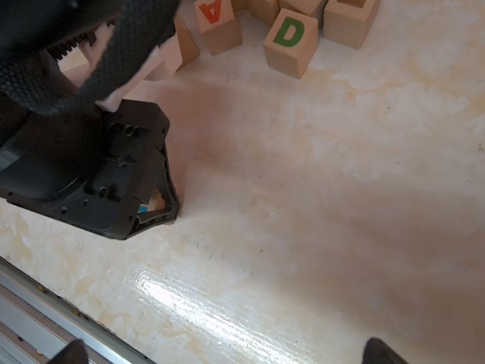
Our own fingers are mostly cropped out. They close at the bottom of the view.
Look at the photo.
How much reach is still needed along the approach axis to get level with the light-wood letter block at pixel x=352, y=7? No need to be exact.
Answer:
About 164 mm
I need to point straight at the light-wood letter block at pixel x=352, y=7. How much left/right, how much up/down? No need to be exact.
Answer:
88 mm right; 109 mm up
